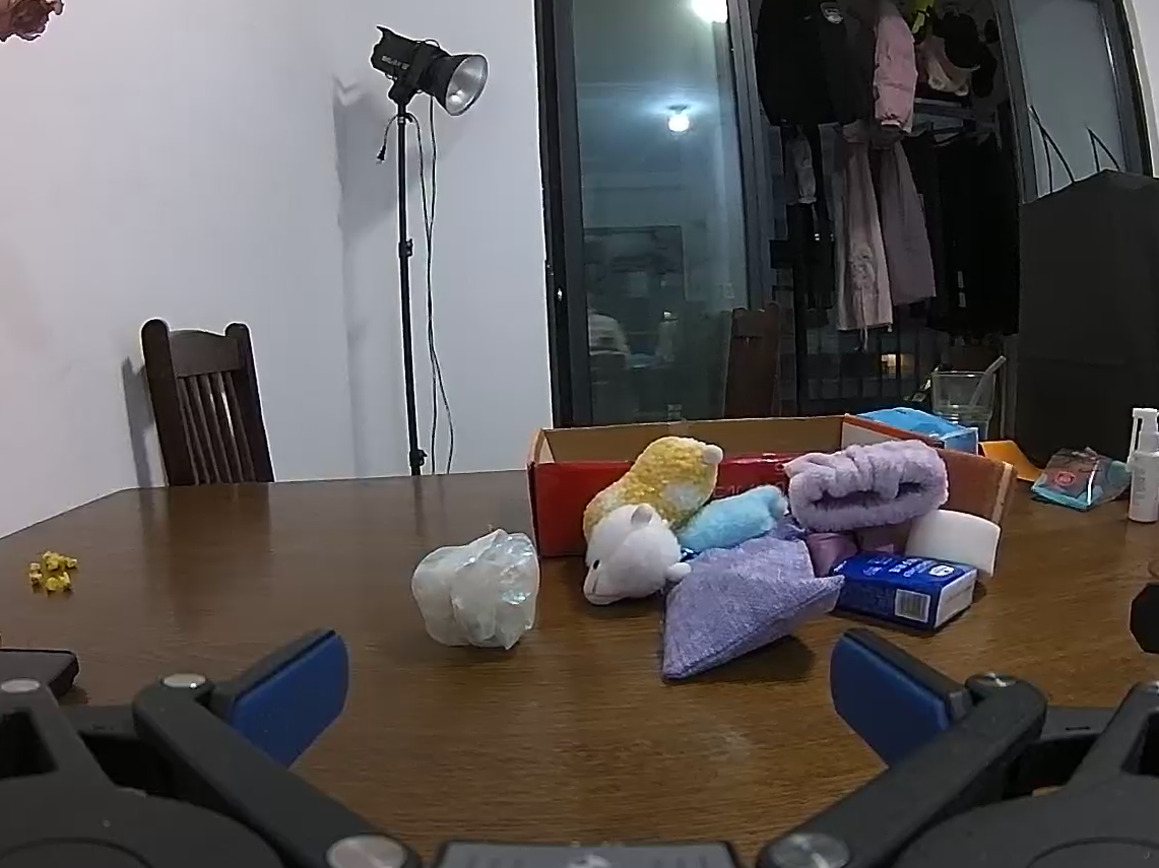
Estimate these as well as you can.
What's the grasp width for the lilac cloth seen at (880,483) in mm? Just the number. 50
Which of the cardboard box seen at (981,483) and the blue tissue pack seen at (919,594) is at the greater distance from the camera? cardboard box
Tell me the distance from the camera to the lilac cloth seen at (880,483). Measure in mm. Just the number. 428
For the log: distance between the cardboard box seen at (981,483) and the lilac cloth seen at (880,483) in mm? Just the number. 104
